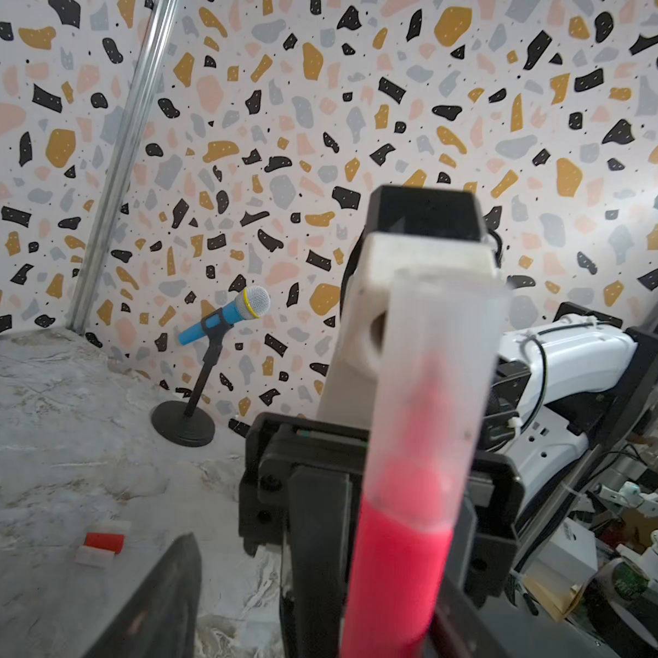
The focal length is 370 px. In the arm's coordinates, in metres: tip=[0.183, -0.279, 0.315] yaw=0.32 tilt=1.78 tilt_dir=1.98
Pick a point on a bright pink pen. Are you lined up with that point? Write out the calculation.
Bright pink pen: at (402, 569)
Spot straight below the gripper: (280, 592)
Offset right in the image ≈ 0.006 m
Offset up in the image ≈ -0.028 m, after correcting for the viewing angle (in raw pixels, the point is above the landing spot)
Image right, in the arm's axes = (cos(yaw), sin(yaw)) = (cos(0.32), sin(0.32)) = (0.949, 0.315)
Image up, in the arm's axes = (-sin(yaw), cos(yaw)) = (-0.315, 0.949)
Move = offset right * image right + offset up * image up = 0.006 * (0.949, 0.315) + (-0.028) * (-0.315, 0.949) = (0.015, -0.025) m
New position = tip + move = (0.183, -0.279) + (0.015, -0.025) = (0.198, -0.304) m
Length of the move = sqrt(0.015^2 + (-0.025)^2) = 0.029 m
Lined up (within 0.02 m)? 0.029 >= 0.02, so no
